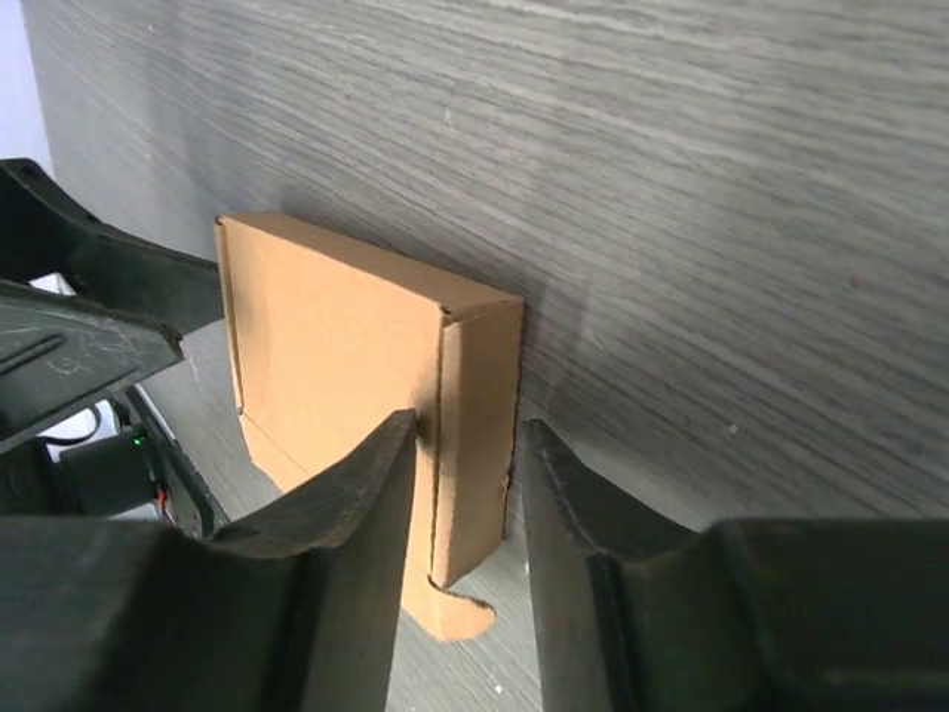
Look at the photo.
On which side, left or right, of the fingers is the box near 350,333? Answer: Left.
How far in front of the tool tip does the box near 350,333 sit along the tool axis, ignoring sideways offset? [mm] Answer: ~27 mm.
